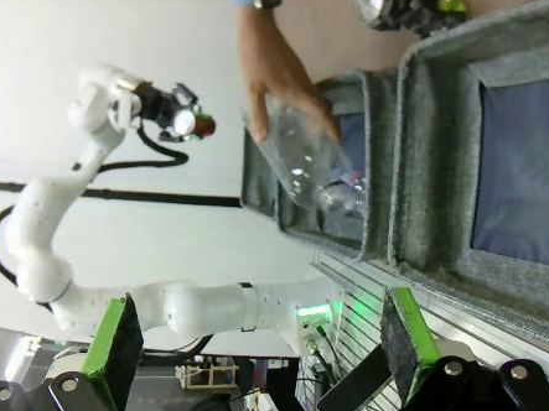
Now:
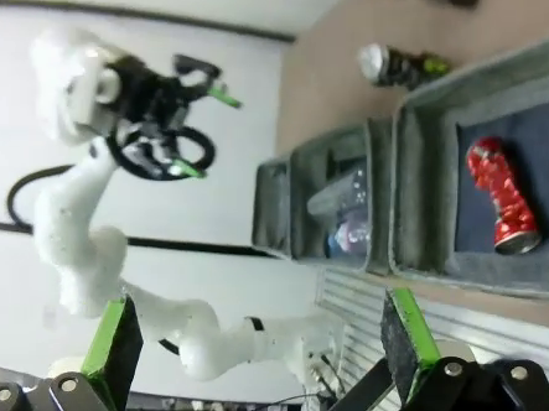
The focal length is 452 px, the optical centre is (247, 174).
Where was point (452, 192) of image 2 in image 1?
[472, 171]
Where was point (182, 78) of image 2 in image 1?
moved
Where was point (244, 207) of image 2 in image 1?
[239, 154]
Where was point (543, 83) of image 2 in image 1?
out of view
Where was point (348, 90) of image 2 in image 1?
[347, 31]
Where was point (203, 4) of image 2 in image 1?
out of view
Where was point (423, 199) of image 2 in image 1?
[433, 180]
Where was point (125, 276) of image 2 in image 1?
[114, 231]
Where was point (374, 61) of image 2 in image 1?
out of view
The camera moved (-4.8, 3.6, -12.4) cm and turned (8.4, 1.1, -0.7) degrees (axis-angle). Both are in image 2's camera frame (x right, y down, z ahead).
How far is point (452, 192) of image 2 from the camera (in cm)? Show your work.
In image 1: (472, 171)
Lens distortion: too large to triangulate
Depth by eye ~ 53.0 cm
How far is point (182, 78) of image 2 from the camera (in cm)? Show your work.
In image 1: it moved, so can't triangulate
Depth by eye ~ 54.4 cm
